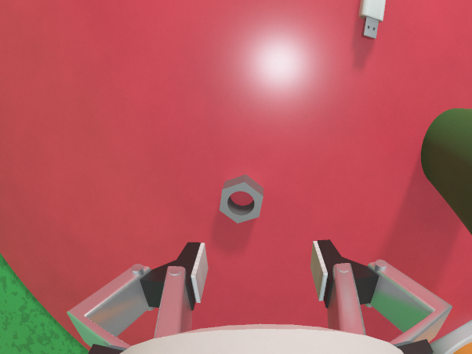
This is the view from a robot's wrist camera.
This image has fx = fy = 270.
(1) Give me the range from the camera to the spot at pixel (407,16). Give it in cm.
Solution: 13.8 centimeters.
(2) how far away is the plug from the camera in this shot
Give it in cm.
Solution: 13.0 centimeters.
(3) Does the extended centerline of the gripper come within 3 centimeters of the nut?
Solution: Yep.
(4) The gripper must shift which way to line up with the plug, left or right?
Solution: Right.
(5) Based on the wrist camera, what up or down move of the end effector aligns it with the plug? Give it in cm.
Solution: Up 12.0 centimeters.
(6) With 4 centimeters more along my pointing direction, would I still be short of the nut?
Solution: Yep.
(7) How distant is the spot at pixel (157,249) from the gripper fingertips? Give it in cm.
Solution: 12.0 centimeters.
